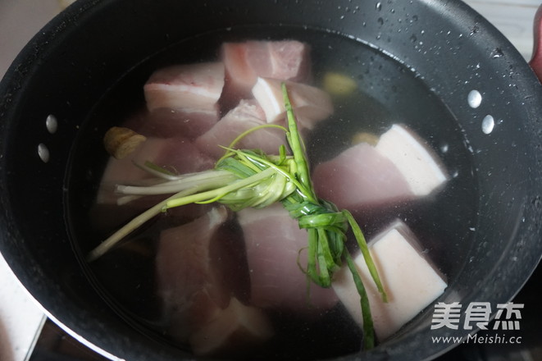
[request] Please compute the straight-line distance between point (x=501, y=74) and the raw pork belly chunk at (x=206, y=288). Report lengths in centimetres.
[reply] approximately 16.9 cm
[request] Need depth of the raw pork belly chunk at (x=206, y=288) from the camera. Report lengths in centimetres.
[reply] approximately 30.1 cm
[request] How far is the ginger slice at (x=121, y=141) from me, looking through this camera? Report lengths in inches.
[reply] approximately 13.4 in
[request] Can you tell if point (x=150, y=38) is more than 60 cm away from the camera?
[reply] nope
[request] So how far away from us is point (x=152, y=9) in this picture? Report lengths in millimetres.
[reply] approximately 350 mm
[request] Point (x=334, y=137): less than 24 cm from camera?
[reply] nope
